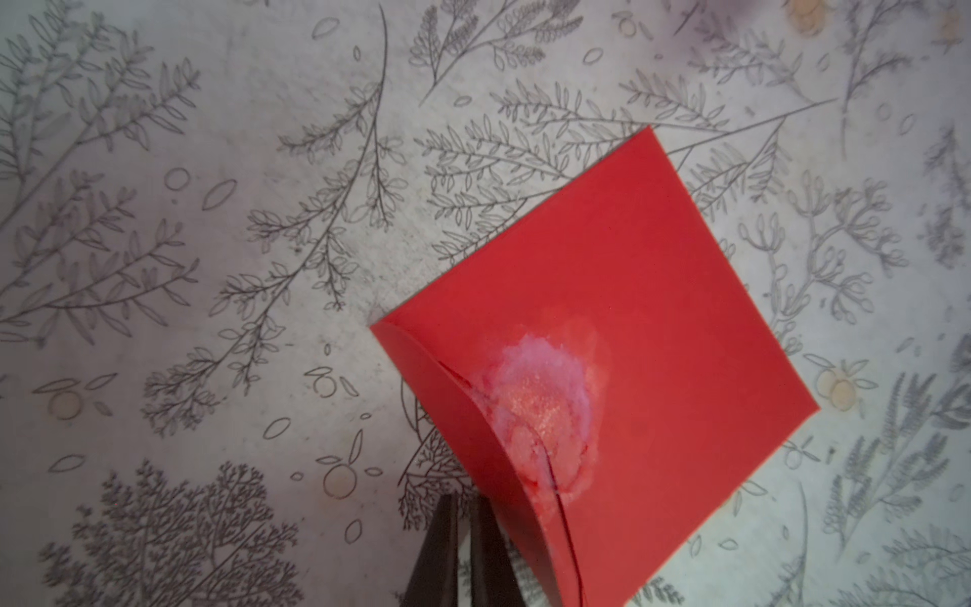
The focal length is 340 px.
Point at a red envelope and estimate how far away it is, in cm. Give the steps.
Location: (588, 357)
Edges: (509, 228), (704, 520)
Span in the image = sqrt((704 - 509)^2 + (520 - 228)^2) = 351 px
Real span: about 10.9 cm
Depth = focal length * real span / span in the image = 340 * 10.9 / 351 = 10.6 cm
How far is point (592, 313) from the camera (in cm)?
10.6
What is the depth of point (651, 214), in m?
0.11
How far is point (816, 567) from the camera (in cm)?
11.6
